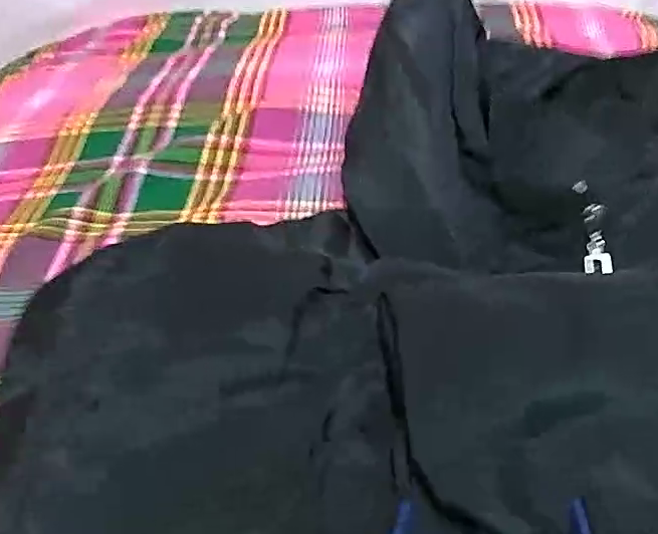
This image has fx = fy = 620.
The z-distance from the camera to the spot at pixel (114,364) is 202 mm.
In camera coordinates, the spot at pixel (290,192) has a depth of 388 mm.
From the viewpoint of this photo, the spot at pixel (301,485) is 170 mm away.
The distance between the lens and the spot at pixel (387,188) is 293 mm.
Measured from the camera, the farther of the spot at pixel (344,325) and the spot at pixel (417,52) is the spot at pixel (417,52).
